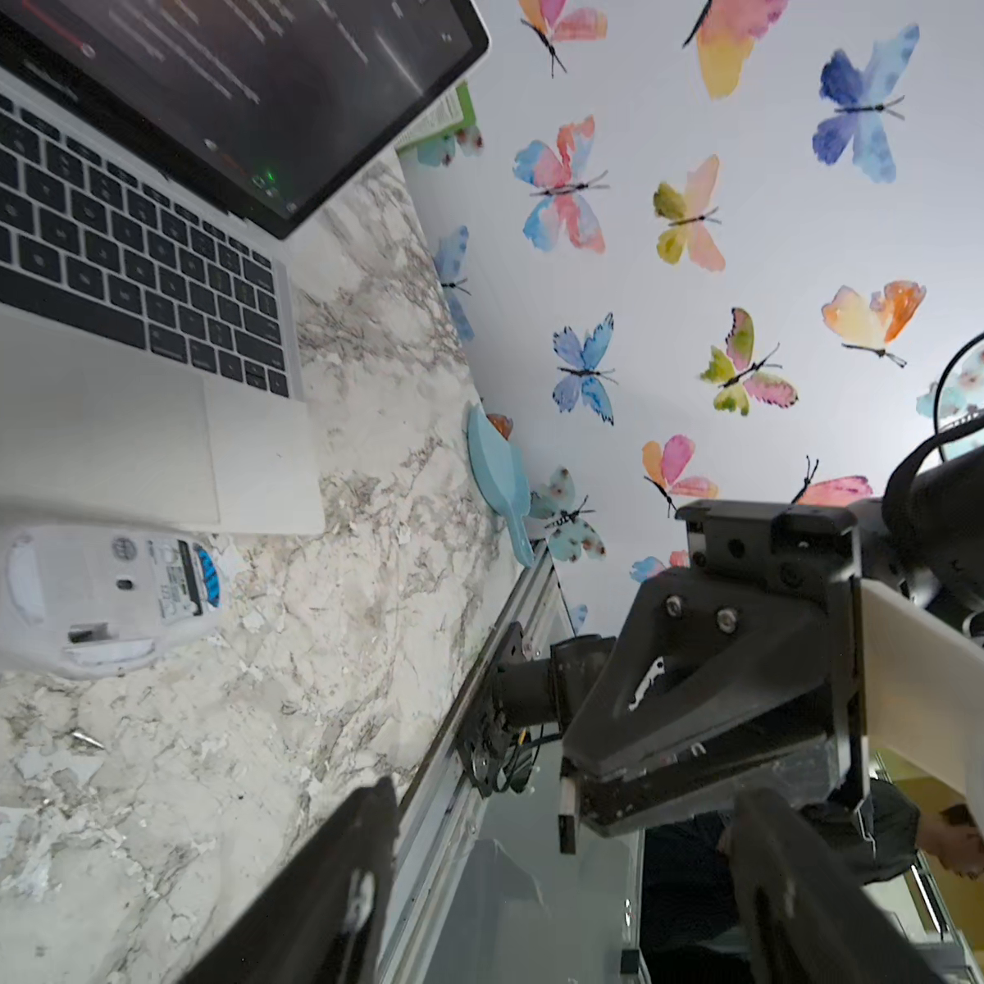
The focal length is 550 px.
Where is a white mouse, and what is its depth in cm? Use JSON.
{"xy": [71, 599], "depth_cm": 22.2}
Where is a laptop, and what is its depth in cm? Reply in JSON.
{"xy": [49, 175], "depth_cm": 27.9}
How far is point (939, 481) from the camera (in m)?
0.20
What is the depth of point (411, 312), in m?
0.64
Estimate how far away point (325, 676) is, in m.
0.39
